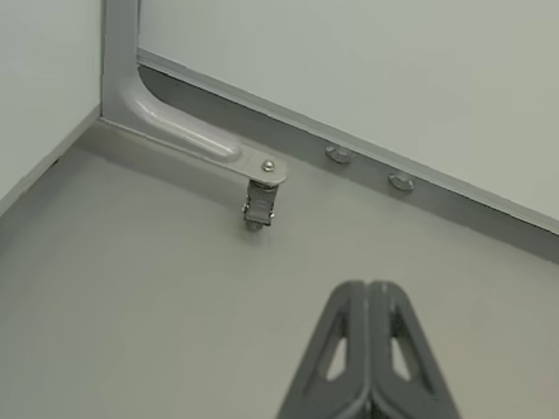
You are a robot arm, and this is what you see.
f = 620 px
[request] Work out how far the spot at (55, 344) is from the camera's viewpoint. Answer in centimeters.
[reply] 56.4 centimeters.
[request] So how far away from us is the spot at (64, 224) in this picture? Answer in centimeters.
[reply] 66.5 centimeters.
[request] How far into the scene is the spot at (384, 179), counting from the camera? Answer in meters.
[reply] 0.849 meters.
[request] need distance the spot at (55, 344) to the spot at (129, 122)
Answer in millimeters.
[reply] 243 millimeters.
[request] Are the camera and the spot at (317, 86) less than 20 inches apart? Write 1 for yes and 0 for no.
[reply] 0
